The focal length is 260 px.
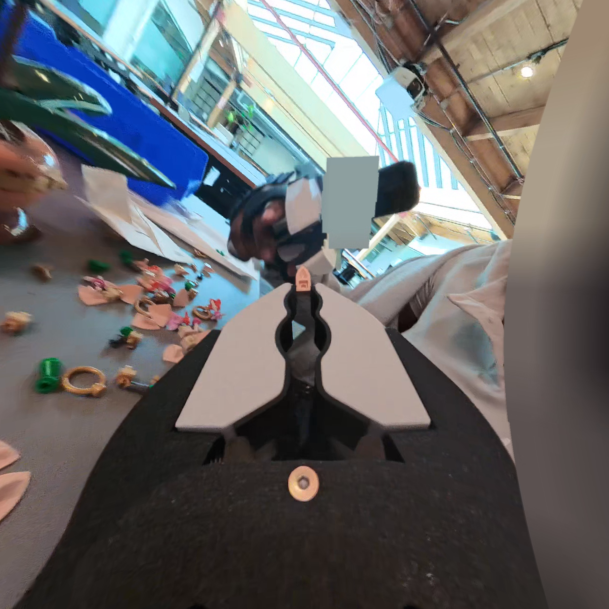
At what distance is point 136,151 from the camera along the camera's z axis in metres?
0.36

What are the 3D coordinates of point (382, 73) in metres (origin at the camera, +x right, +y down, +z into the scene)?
(1.080, -3.193, 3.555)

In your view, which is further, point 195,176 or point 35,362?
point 195,176

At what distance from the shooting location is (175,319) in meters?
0.22

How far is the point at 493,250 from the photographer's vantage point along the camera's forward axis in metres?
0.32

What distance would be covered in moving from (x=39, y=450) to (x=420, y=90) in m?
4.12

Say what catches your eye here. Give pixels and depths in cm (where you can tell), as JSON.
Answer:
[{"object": "light sleeve", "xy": [446, 313], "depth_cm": 29.2}, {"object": "gold ring", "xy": [83, 382]}, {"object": "grey table", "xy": [62, 429], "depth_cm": 11.9}]

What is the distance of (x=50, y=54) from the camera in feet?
0.96

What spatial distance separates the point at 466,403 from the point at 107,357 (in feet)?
0.62

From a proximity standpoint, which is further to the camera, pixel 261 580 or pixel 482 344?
pixel 482 344

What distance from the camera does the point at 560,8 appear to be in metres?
2.15

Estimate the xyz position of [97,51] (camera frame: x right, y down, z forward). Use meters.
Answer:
(-1.919, -2.354, 2.384)

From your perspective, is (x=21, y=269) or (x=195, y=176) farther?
(x=195, y=176)

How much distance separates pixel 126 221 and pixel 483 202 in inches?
210.09

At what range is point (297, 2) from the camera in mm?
4368

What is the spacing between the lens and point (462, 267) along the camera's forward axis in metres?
0.33

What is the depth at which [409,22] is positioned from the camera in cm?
321.1

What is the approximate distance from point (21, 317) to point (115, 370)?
5.2 centimetres
